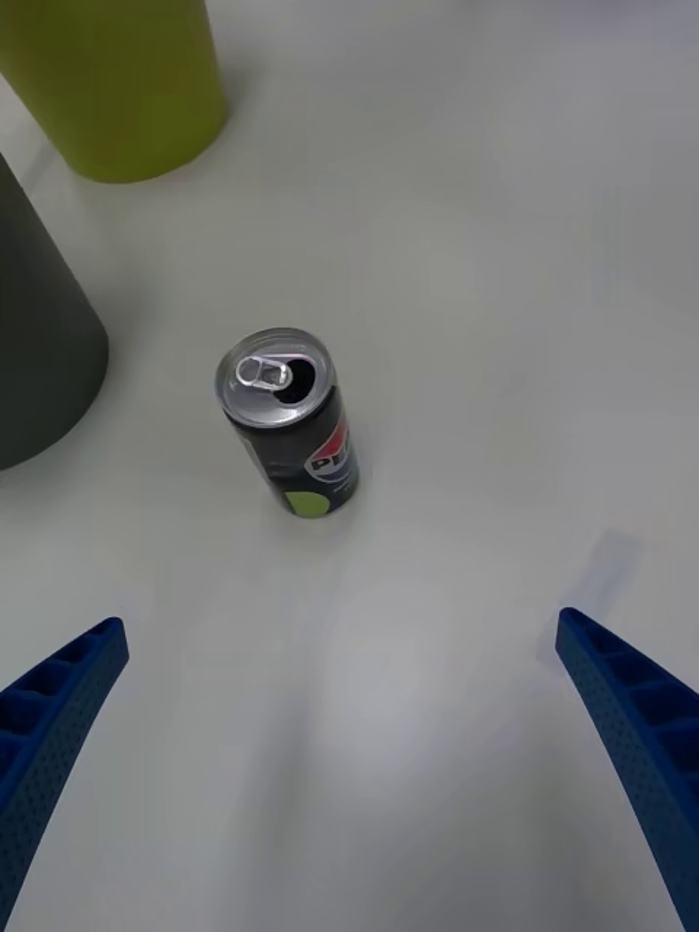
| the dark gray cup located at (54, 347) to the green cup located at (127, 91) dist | 9 inches |
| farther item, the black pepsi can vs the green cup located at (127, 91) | The green cup |
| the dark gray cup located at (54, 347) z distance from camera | 13 inches |
